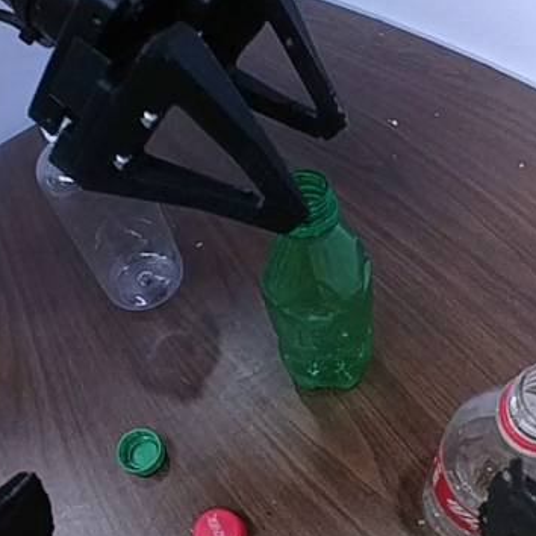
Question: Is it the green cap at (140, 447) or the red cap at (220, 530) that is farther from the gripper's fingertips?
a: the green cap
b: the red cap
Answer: a

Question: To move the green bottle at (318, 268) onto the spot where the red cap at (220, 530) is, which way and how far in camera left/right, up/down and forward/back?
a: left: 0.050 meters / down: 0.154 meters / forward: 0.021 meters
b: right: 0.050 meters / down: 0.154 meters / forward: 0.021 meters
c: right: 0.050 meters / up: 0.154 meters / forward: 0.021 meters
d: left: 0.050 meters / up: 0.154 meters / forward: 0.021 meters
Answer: a

